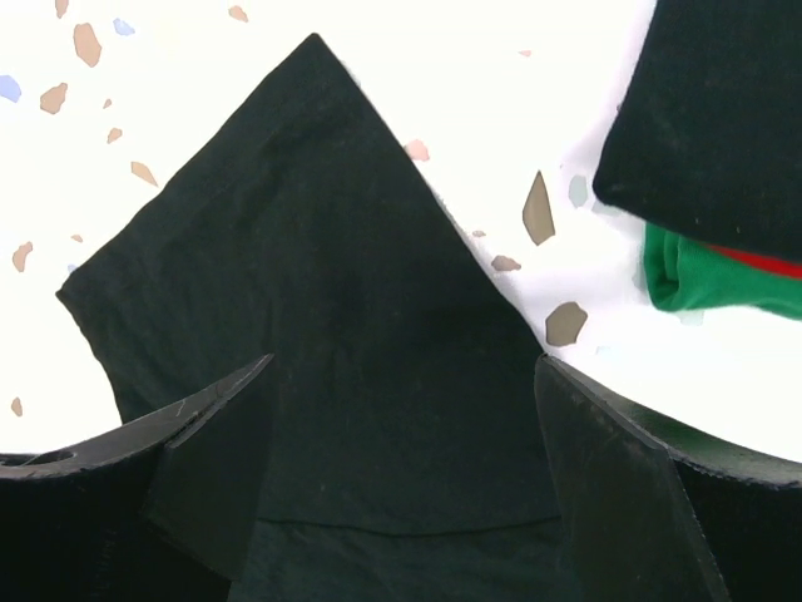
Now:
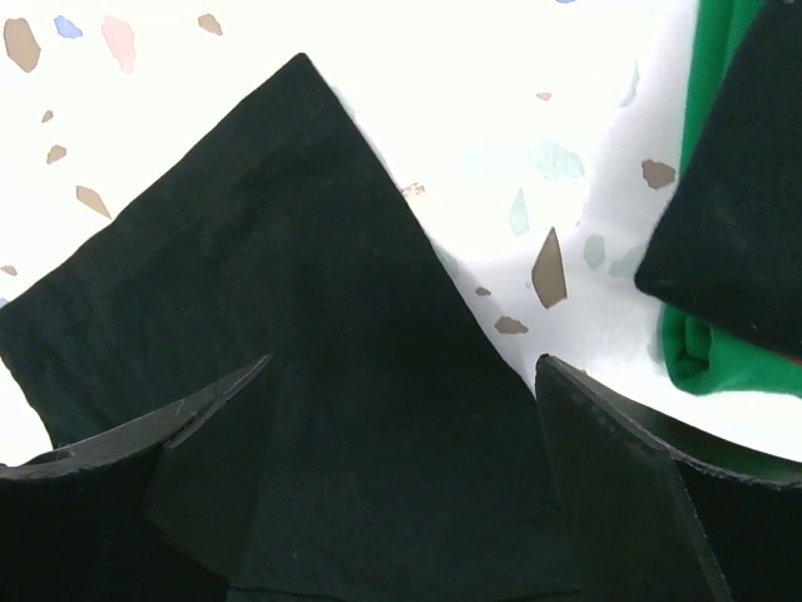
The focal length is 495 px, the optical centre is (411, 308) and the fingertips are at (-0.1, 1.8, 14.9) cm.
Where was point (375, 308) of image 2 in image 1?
[385, 253]
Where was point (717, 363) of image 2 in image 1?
[685, 277]
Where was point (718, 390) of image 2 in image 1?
[690, 305]
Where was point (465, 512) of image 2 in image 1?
[473, 442]
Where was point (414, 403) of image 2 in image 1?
[423, 340]
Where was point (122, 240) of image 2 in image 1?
[169, 206]
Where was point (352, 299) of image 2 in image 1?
[365, 246]
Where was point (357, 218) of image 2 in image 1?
[366, 173]
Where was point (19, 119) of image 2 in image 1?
[84, 106]
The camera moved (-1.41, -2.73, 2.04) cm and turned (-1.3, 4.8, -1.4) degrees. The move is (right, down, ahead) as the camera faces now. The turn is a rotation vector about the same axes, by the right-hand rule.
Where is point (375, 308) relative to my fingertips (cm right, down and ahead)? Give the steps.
In image 1: (385, 253)
Lens distortion: small
With the camera's turn undone = (385, 253) rotated by (1.3, -4.8, 1.4) degrees = (345, 240)
Parallax in y = 240 - 308 = -68 px
Pixels from centre = 240 - 308 = -68 px
Depth = (focal length * move down - pixels from centre * move ahead) / parallax = (495 * (-2.73) - (-68) * 2.04) / (-68) = (-1351.35 - (-138.72)) / (-68) = -1212.63 / (-68) = 17.8 cm
Right of the camera = (x - centre x) * depth / focal length = (375 - 411) * 17.8 / 495 = -1.3 cm
Down from the camera = (y - centre y) * depth / focal length = (308 - 308) * 17.8 / 495 = 0.0 cm
Offset = (right, down, depth) - fingertips = (-1.3, 0.0, 17.8) - (-0.1, 1.8, 14.9) = (-1.2, -1.8, 2.9) cm
Between the fingers? no
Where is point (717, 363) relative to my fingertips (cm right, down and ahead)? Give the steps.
In image 1: (685, 277)
Lens distortion: small
With the camera's turn undone = (685, 277) rotated by (1.3, -4.8, 1.4) degrees = (634, 273)
Parallax in y = 273 - 363 = -90 px
Pixels from centre = 273 - 308 = -35 px
Depth = (focal length * move down - pixels from centre * move ahead) / parallax = (495 * (-2.73) - (-35) * 2.04) / (-90) = (-1351.35 - (-71.4)) / (-90) = -1279.95 / (-90) = 14.2 cm
Right of the camera = (x - centre x) * depth / focal length = (717 - 411) * 14.2 / 495 = 8.8 cm
Down from the camera = (y - centre y) * depth / focal length = (363 - 308) * 14.2 / 495 = 1.6 cm
Offset = (right, down, depth) - fingertips = (8.8, 1.6, 14.2) - (-0.1, 1.8, 14.9) = (8.9, -0.2, -0.7) cm
Between the fingers? no
